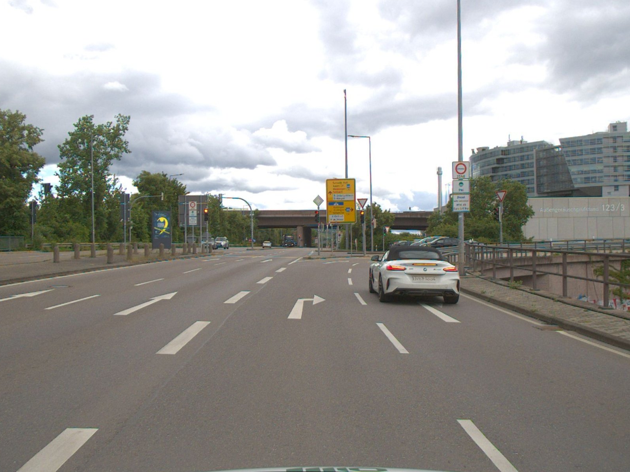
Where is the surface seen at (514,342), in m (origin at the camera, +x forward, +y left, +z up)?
(9.62, -2.99, -1.52)

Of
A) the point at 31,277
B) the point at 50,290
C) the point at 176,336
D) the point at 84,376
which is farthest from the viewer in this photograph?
the point at 31,277

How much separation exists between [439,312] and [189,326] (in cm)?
546

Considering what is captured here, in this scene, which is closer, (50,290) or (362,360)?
(362,360)

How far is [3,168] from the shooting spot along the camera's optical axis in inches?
1837

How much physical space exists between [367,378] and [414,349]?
6.92ft

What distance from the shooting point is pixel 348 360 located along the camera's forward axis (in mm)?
7903

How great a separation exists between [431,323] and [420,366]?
387 centimetres

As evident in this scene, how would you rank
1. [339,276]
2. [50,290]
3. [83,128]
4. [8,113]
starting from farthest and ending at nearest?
[83,128] > [8,113] > [339,276] > [50,290]

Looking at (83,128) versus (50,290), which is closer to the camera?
(50,290)

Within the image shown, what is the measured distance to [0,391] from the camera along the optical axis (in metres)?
6.04

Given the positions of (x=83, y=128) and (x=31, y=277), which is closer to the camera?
(x=31, y=277)

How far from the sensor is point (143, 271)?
82.0 ft

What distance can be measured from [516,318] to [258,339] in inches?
224

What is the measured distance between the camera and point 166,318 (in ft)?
38.1

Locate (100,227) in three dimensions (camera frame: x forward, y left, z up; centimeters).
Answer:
(6726, 2277, 81)

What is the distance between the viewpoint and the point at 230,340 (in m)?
9.26

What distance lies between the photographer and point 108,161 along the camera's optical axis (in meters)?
67.2

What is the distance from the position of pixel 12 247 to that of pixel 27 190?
669cm

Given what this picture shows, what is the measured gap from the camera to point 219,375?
691 centimetres

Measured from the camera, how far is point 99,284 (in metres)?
18.4

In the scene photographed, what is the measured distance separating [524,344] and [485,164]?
45.3 feet

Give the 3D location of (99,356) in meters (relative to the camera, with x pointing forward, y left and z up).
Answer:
(7.92, 2.70, -1.44)
